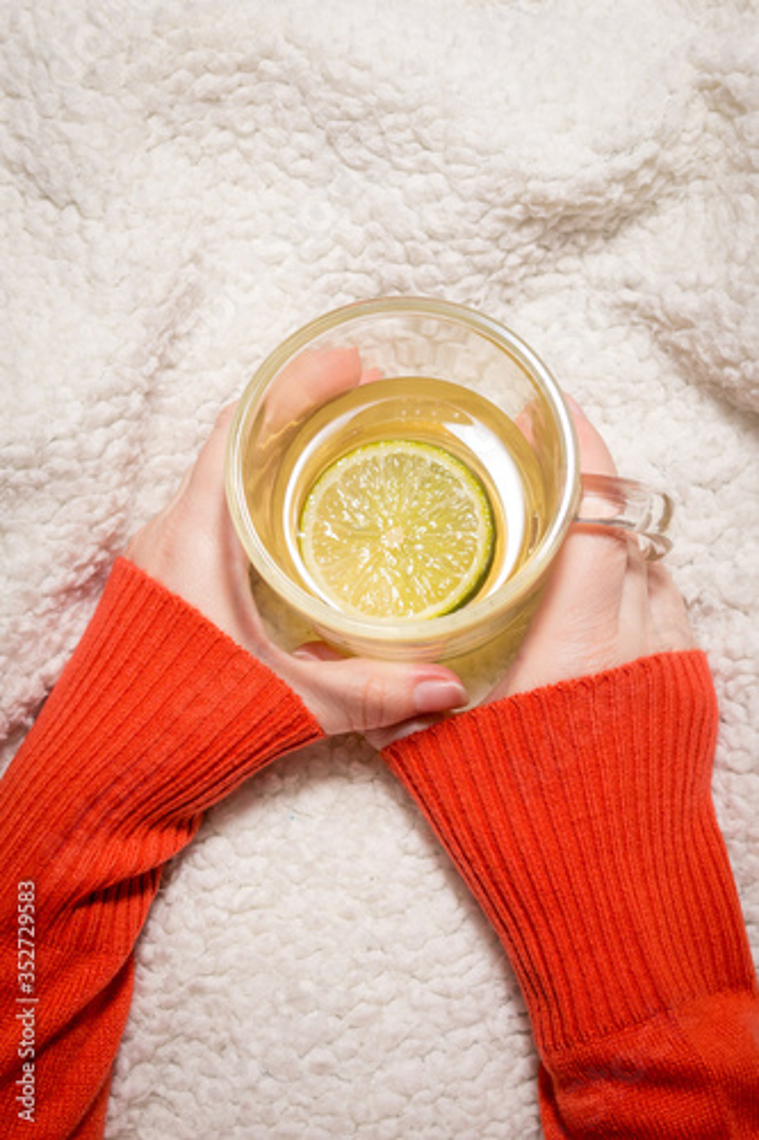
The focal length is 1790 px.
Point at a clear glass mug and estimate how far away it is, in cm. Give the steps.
Pixel: (413, 356)
Endpoints: (235, 416), (668, 539)
Apparent size = √((668 - 235)² + (539 - 416)²) = 450 px
True size ≈ 12.3 cm
Distance from the camera = focal length × true size / apparent size = 1790 × 12.3 / 450 = 48.9 cm
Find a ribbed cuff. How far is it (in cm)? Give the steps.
Pixel: (591, 840)
Endpoints: (541, 689), (650, 1013)
Apparent size = √((650 - 541)² + (1013 - 689)²) = 342 px
True size ≈ 9.6 cm
Distance from the camera = focal length × true size / apparent size = 1790 × 9.6 / 342 = 50.2 cm
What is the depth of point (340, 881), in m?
0.53
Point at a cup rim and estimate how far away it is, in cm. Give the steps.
Pixel: (409, 623)
Endpoints: (390, 641), (418, 299)
Apparent size = √((418 - 390)² + (641 - 299)²) = 343 px
True size ≈ 8.9 cm
Distance from the camera = focal length × true size / apparent size = 1790 × 8.9 / 343 = 46.4 cm
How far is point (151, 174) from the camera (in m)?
0.53
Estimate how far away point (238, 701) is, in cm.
49.7
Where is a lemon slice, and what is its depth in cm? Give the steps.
Pixel: (397, 532)
Endpoints: (302, 534), (493, 527)
Apparent size = √((493 - 302)² + (534 - 527)²) = 191 px
True size ≈ 5.4 cm
Distance from the camera = focal length × true size / apparent size = 1790 × 5.4 / 191 = 50.6 cm
